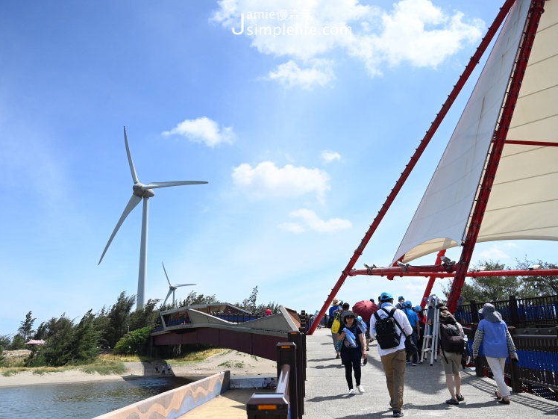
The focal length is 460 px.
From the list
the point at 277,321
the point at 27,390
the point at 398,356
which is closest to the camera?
the point at 398,356

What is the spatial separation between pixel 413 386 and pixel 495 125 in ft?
35.8

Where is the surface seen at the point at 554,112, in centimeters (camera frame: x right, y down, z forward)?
(1429, -502, 2380)

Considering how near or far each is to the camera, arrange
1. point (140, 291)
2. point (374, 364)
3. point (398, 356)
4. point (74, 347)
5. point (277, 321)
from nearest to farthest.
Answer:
point (398, 356) → point (374, 364) → point (277, 321) → point (74, 347) → point (140, 291)

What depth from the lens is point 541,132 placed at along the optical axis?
24613 millimetres

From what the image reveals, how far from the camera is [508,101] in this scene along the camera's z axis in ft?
55.0

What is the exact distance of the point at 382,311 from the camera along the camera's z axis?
25.1 feet

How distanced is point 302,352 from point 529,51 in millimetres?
14612

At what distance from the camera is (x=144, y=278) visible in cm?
5676

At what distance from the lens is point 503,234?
2756 centimetres

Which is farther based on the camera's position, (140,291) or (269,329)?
(140,291)

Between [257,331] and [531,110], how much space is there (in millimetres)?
18889

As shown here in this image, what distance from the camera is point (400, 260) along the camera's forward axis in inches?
1030

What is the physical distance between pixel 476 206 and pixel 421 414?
10.7 meters

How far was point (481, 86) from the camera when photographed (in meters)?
23.3

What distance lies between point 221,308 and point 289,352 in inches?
1583

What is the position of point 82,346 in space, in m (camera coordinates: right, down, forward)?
(-18.01, 12.52, 41.75)

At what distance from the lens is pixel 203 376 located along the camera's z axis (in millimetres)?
32647

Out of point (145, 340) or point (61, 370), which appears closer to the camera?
point (61, 370)

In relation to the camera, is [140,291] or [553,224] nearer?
[553,224]

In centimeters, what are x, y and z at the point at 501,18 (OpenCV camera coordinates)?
(1139, -976, 2347)

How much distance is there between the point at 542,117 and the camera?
24.3 meters

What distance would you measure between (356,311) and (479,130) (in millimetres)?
9516
